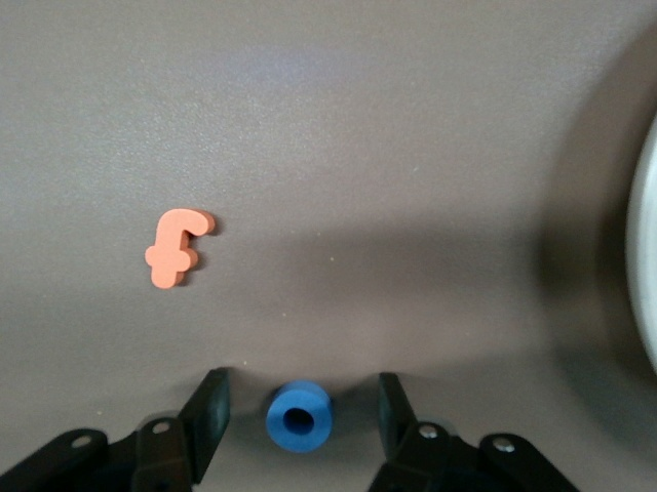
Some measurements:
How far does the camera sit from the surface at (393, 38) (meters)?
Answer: about 0.137 m
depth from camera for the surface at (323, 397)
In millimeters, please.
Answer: about 149 mm
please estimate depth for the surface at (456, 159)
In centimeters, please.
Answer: about 14.0 cm
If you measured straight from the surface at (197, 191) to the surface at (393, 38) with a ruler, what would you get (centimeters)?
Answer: about 8.9 cm
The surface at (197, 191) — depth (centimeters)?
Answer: about 14.7 cm
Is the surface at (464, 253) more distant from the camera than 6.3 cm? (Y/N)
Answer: Y
